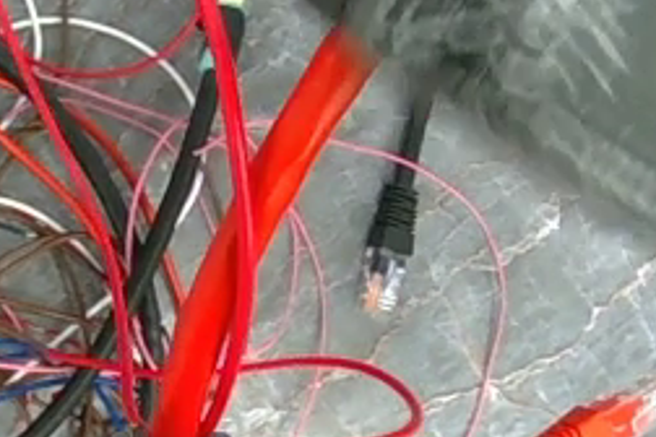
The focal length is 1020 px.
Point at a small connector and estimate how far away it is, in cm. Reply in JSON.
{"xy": [391, 238], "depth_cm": 33.3}
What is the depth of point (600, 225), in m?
0.36
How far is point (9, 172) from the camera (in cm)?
29.8
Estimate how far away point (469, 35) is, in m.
0.09
